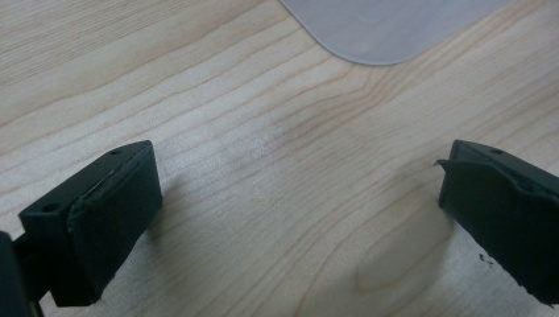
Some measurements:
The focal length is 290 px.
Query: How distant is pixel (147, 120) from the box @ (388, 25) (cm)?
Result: approximately 10.9 centimeters
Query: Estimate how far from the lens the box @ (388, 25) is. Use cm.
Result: approximately 12.5 centimeters
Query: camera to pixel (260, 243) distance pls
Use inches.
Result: approximately 3.7 inches
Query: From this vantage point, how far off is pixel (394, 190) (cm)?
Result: approximately 10.0 centimeters
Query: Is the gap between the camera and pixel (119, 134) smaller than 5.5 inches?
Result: yes
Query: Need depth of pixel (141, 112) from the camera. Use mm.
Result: approximately 111 millimeters
